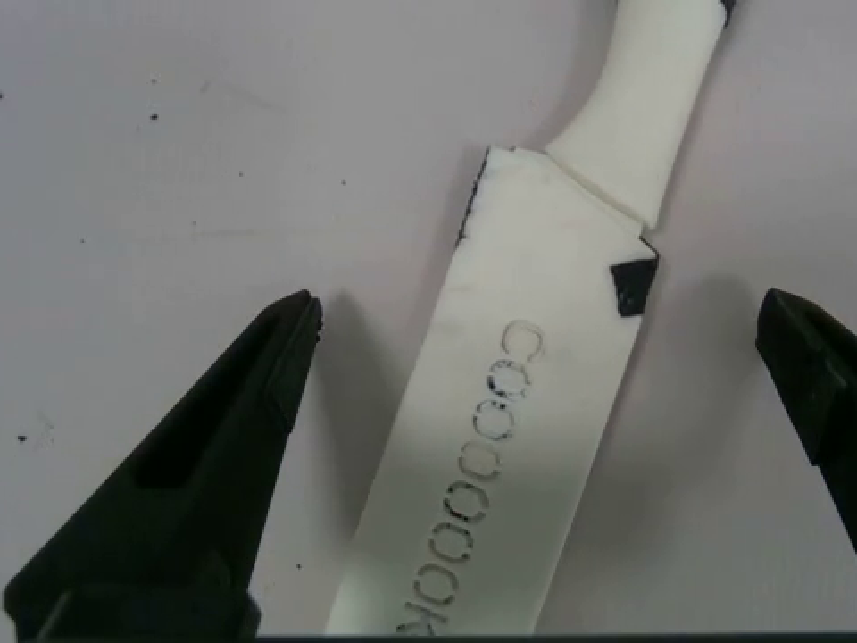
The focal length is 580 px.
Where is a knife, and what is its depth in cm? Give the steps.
Position in the image: (529, 340)
Edge pixels: (443, 287), (630, 351)
Span in pixels = √((630 − 443)² + (351 − 287)²) = 198 px
Physical span ≈ 4.0 cm
Distance from the camera = focal length × physical span ÷ span in pixels = 580 × 4.0 ÷ 198 = 11.7 cm
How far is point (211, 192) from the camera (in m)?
0.13
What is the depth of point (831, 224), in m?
0.14
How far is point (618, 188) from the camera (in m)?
0.12
